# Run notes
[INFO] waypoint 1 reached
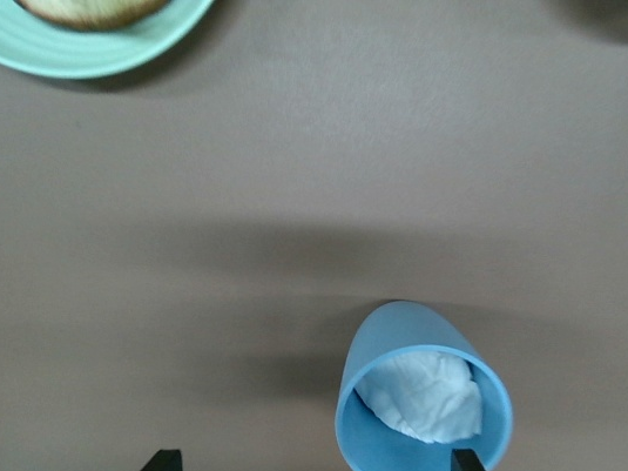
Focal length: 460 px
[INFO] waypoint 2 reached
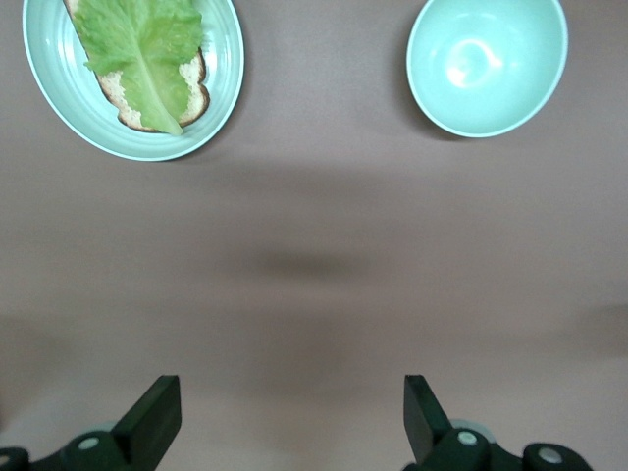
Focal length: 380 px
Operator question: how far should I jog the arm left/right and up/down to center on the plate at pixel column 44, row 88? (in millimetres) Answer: left by 244; up by 186
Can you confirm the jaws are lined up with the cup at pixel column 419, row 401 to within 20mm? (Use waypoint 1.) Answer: no
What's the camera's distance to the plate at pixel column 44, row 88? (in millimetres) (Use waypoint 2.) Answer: 352
